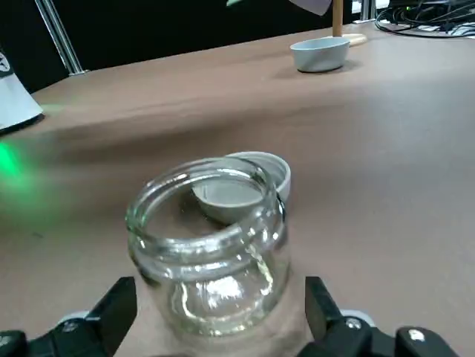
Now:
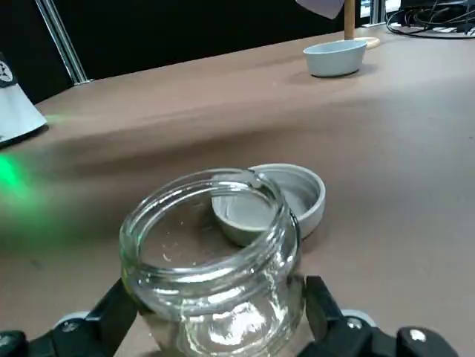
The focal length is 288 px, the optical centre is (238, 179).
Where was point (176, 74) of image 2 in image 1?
[170, 66]
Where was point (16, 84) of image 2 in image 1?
[13, 74]
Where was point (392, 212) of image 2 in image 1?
[348, 193]
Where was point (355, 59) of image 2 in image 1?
[339, 56]
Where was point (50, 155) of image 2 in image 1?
[46, 142]
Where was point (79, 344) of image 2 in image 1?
on the gripper
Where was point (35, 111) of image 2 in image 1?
[31, 101]
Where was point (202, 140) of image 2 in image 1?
[190, 130]
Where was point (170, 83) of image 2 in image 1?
[163, 76]
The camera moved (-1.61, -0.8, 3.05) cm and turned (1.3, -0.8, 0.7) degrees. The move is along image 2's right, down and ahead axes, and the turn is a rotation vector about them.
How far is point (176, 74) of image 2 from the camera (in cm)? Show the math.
In image 1: (170, 66)
Lens distortion: small
Corrected for the turn = (170, 66) rotated by (-1.3, 0.8, -0.7) degrees = (173, 75)
Parallax in x = 173 - 176 = -3 px, too small to triangulate
Depth: about 90.9 cm
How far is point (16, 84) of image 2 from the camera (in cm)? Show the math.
In image 1: (13, 74)
Lens distortion: small
Corrected for the turn = (13, 74) rotated by (-1.3, 0.8, -0.7) degrees = (20, 85)
Parallax in x = 20 - 16 = 4 px, too small to triangulate
Depth: about 54.5 cm
